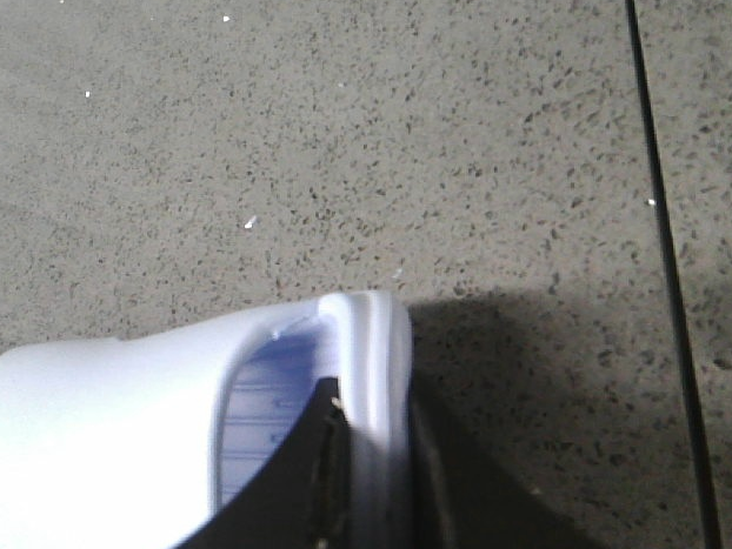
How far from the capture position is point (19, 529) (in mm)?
185

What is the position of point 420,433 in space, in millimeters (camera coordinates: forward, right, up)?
(90, 8, -24)

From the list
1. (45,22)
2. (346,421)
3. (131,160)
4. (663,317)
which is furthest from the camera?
(45,22)

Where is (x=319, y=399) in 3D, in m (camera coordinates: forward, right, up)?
(0.102, -0.008, -0.022)

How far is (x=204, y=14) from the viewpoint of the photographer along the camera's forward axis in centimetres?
31.8

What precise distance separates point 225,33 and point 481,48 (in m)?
0.159

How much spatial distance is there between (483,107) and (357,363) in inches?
4.72

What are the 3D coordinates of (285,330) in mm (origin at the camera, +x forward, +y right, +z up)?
(123, -17, -12)

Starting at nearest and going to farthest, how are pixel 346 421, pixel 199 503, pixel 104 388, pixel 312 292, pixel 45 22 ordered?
pixel 346 421 → pixel 199 503 → pixel 104 388 → pixel 312 292 → pixel 45 22

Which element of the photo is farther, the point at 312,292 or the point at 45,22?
the point at 45,22

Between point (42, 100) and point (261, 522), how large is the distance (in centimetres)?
43.7

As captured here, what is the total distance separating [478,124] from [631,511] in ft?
0.392

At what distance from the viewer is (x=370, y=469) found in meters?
0.096

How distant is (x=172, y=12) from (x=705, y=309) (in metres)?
0.324

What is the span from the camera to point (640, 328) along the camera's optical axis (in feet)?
0.472

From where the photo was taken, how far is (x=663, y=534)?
0.129 m

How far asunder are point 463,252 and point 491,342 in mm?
30

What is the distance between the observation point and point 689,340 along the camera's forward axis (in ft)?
0.450

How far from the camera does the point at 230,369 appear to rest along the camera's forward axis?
0.408 ft

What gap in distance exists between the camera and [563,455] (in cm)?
14.5

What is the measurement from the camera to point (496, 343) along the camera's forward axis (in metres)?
0.164

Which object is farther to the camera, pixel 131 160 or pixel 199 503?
pixel 131 160

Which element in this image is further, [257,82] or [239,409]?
[257,82]
